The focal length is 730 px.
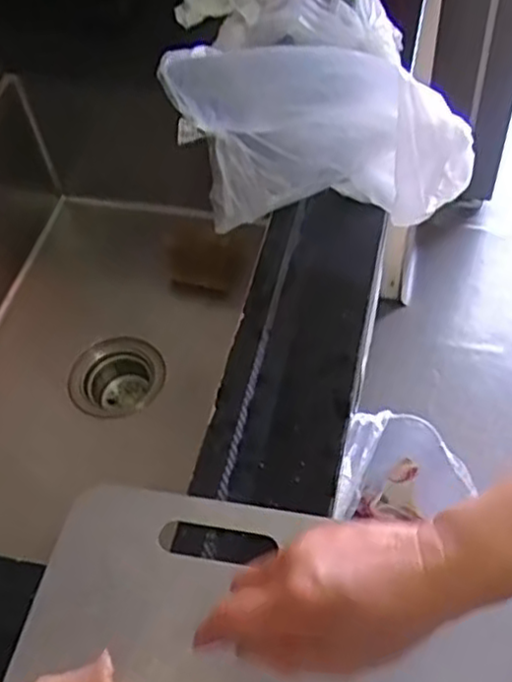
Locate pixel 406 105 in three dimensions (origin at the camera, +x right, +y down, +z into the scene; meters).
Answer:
(0.128, -0.201, 0.622)

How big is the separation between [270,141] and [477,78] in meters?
1.033

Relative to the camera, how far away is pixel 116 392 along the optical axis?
0.873 metres

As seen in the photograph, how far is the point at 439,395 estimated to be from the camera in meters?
1.392

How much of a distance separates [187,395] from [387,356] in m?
0.657

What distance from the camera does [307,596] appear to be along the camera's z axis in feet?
1.089

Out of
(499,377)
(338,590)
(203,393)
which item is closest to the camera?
(338,590)

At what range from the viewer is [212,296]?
876 mm

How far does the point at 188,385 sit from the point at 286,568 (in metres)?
0.501

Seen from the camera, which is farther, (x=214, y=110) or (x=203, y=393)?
(x=203, y=393)

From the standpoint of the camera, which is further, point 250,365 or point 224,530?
point 250,365

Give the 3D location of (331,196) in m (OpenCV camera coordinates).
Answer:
(0.074, -0.141, 0.711)

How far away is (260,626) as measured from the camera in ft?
1.103

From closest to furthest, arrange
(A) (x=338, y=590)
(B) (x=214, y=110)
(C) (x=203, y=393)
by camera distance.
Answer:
(A) (x=338, y=590) < (B) (x=214, y=110) < (C) (x=203, y=393)

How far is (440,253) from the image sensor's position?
1.522 meters

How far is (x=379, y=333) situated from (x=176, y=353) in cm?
66.4

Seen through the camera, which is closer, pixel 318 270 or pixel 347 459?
pixel 347 459

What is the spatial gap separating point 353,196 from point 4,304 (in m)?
0.472

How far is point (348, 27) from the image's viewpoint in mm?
725

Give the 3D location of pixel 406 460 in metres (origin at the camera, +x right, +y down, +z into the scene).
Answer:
(0.139, 0.110, 0.662)

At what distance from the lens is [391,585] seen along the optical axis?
331 millimetres

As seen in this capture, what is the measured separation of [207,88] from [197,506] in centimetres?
37.2

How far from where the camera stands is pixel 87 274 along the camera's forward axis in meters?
0.971
